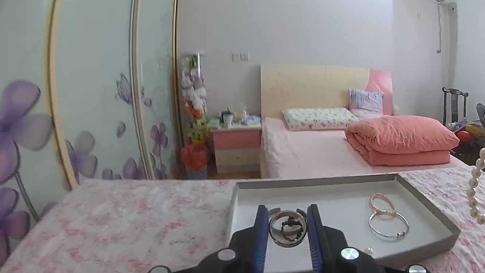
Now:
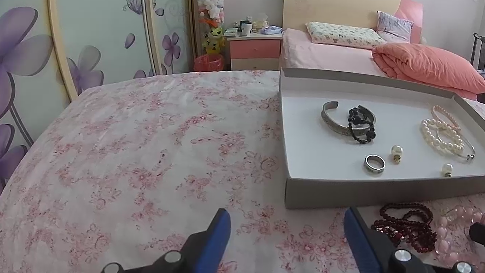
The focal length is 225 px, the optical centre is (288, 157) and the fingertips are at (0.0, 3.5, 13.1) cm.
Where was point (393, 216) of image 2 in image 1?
out of view
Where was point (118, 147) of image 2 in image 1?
[116, 240]
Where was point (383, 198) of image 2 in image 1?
out of view
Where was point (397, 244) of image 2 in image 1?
out of view
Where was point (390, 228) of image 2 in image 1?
out of view
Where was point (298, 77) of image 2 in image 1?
[251, 188]
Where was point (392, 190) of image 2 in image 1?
out of view
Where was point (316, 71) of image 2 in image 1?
[267, 182]
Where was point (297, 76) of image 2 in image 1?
[250, 188]
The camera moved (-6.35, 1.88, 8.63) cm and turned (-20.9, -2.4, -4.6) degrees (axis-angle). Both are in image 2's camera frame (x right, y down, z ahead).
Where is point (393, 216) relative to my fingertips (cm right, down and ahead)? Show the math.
In image 1: out of view, so can't triangulate
Depth by eye ≈ 16.7 cm
Right of the camera ≈ 8.8 cm
Down from the camera ≈ 4.9 cm
From the fingertips = (right, down, depth) − fingertips = (8.8, 4.9, 16.7) − (0.0, 3.5, 13.1) = (8.8, 1.4, 3.6) cm
Between the fingers? no
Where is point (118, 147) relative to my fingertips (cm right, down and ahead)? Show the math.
In image 1: (116, 240)
Lens distortion: too large to triangulate
Depth by eye ≈ 20.8 cm
Right of the camera ≈ -19.9 cm
Down from the camera ≈ -1.1 cm
From the fingertips = (right, down, depth) − fingertips = (-19.9, -1.1, 20.8) − (0.0, 3.5, 13.1) = (-19.9, -4.6, 7.7) cm
Between the fingers? no
